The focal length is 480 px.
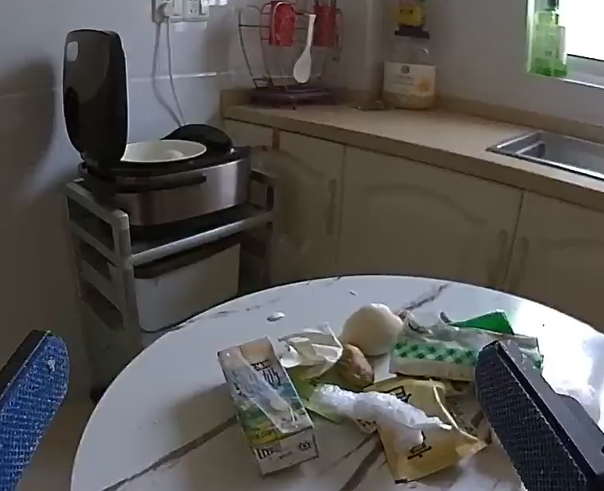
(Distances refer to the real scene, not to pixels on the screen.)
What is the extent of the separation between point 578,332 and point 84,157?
0.997 m

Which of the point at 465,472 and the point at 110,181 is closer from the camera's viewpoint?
the point at 465,472

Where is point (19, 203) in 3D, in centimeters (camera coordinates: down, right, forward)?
(-9.6, -70.6, 112.9)

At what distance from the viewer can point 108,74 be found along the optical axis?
0.882m

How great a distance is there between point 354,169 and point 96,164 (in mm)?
564

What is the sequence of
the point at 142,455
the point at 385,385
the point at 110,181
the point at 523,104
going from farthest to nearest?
the point at 523,104, the point at 110,181, the point at 385,385, the point at 142,455

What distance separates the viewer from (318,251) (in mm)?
1255

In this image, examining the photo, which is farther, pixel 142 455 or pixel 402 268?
pixel 402 268

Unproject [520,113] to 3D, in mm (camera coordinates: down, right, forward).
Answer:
(-366, 633, 1328)

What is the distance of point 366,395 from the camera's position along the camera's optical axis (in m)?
0.380

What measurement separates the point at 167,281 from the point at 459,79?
40.44 inches

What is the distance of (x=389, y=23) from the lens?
4.805 feet

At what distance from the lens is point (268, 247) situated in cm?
132.9

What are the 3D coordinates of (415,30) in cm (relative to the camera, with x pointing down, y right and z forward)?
(-63.8, 35.0, 141.0)

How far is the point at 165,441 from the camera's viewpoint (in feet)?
1.139

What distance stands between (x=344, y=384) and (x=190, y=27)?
118.6 centimetres

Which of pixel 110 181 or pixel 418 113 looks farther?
pixel 418 113

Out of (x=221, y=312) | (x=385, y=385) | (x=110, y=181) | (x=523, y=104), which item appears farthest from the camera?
(x=523, y=104)

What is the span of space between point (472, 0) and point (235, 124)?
0.805 meters

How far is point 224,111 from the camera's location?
141.2 centimetres

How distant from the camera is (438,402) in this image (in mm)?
380

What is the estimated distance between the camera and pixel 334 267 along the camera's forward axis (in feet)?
4.024

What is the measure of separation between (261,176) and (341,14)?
2.055 feet
